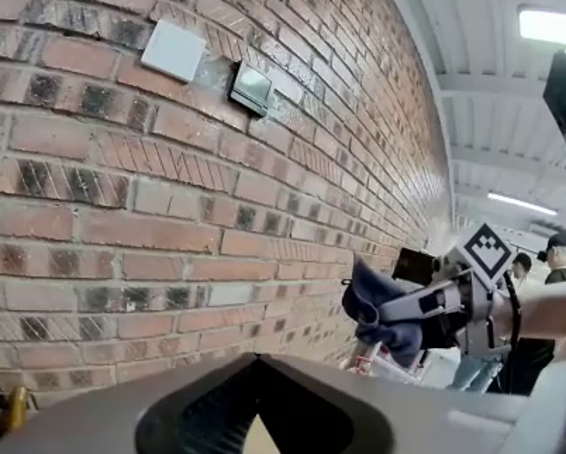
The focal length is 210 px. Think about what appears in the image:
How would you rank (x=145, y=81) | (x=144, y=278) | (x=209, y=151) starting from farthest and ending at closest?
(x=209, y=151) → (x=144, y=278) → (x=145, y=81)

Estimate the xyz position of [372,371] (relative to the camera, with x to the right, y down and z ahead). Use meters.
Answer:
(0.607, 0.903, 1.165)

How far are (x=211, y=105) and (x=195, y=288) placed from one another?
0.343 m

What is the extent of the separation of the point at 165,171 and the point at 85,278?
21.5 cm

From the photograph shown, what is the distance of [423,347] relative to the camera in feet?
0.784

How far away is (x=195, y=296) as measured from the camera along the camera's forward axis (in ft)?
1.271

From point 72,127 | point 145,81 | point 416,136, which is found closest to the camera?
point 72,127

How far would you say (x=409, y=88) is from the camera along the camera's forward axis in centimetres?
99.8

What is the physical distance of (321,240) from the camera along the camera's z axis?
2.172 feet

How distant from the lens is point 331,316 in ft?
2.848

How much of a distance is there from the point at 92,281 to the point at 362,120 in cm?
85.0

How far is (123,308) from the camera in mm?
286

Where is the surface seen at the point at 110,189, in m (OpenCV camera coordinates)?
(-0.247, -0.062, 0.250)

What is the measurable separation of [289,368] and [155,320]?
36.6 centimetres

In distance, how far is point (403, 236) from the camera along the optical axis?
1.363 metres

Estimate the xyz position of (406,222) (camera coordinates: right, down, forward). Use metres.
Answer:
(0.807, -0.045, 1.342)

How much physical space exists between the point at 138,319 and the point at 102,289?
0.299 ft

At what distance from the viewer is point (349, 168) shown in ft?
2.269

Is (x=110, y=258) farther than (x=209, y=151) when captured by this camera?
No

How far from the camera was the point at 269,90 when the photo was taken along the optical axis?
0.400m

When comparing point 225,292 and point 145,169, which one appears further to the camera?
point 225,292

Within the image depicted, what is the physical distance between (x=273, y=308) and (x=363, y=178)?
1.823ft

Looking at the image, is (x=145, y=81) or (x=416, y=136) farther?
(x=416, y=136)
